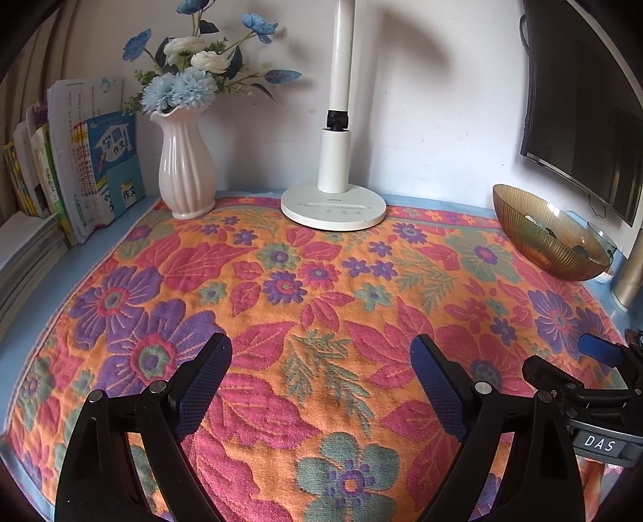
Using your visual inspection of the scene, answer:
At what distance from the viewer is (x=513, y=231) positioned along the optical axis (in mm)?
274

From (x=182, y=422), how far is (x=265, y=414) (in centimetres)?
7.8

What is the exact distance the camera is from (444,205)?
391mm

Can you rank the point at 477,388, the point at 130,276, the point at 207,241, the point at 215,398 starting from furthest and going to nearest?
the point at 207,241 > the point at 130,276 > the point at 215,398 > the point at 477,388

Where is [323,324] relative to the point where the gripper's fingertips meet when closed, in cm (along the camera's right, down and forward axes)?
(0.4, 0.9, 5.8)

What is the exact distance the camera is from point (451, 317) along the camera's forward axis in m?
0.197

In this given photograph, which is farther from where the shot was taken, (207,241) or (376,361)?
(207,241)

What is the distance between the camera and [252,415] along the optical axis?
12.6 centimetres

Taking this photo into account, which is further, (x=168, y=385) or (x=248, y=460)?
(x=248, y=460)

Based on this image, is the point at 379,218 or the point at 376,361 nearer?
the point at 376,361

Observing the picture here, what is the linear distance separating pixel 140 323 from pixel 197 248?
0.117 meters

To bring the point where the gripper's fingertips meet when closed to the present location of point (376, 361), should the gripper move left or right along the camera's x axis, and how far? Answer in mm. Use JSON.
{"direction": "right", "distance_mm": 41}

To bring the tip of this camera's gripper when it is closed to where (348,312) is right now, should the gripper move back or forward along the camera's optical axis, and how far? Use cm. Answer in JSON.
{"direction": "forward", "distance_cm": 7.0}

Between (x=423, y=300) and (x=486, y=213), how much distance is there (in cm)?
36.0

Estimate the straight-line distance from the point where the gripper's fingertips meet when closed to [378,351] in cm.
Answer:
6.4

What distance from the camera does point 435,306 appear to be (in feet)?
0.683

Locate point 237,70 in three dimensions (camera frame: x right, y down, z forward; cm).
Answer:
(-12.2, -29.9, 26.9)

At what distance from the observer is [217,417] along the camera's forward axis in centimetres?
12.0

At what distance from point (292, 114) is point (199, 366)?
16.80 inches

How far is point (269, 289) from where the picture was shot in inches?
8.56

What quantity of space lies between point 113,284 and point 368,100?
18.57 inches

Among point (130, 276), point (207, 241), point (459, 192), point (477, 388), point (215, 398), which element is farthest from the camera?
point (459, 192)

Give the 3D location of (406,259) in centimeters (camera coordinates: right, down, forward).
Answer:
(10.0, -0.9, 26.7)

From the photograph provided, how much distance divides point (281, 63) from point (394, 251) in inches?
14.46

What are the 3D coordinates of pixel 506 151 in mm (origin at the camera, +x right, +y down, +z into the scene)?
(421, -261, 388)

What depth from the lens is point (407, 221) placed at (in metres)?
0.347

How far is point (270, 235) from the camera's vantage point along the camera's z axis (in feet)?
0.960
